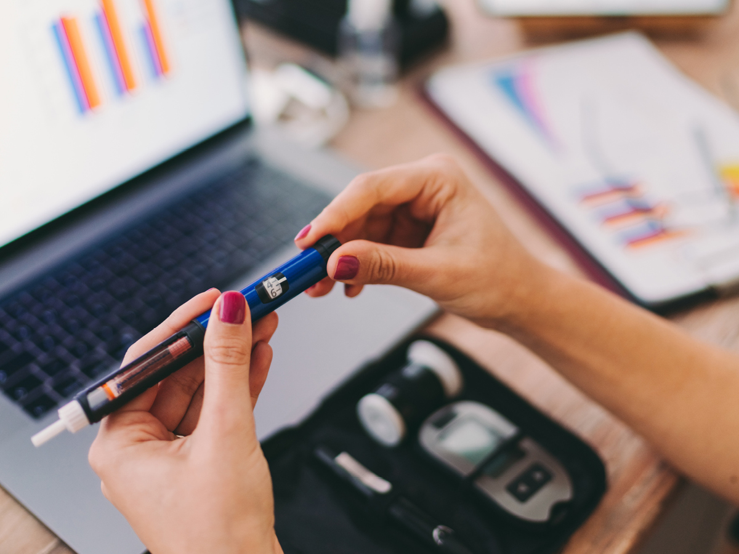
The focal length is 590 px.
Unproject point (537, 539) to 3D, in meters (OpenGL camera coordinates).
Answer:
(0.12, -0.19, -0.44)

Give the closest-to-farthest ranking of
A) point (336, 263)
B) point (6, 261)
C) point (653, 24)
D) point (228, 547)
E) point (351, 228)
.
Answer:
point (228, 547) → point (336, 263) → point (351, 228) → point (6, 261) → point (653, 24)

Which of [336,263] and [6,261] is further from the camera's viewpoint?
[6,261]

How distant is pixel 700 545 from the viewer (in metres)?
0.88

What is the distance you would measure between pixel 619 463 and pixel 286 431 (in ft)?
0.94

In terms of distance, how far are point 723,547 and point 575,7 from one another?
3.25ft

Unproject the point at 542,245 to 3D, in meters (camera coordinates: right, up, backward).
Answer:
(0.20, 0.04, -0.68)

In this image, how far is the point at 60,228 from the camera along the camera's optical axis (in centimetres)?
63

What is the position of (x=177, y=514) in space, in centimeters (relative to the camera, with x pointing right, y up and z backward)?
(-11, -14, -34)

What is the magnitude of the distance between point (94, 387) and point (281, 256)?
12.1 inches

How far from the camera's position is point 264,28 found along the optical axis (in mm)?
986

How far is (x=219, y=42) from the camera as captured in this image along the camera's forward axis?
0.68m

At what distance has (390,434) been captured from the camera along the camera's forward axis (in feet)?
1.59

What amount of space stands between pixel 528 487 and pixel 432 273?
0.59ft

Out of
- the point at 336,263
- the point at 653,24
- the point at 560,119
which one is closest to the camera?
the point at 336,263

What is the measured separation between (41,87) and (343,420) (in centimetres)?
42

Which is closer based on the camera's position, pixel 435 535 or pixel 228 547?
pixel 228 547

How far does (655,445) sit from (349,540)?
0.90 ft

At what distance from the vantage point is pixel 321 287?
0.48 meters

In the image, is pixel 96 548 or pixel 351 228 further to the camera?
pixel 351 228

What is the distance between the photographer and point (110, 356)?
54cm

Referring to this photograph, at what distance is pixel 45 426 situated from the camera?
486 mm

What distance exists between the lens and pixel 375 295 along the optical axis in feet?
1.99
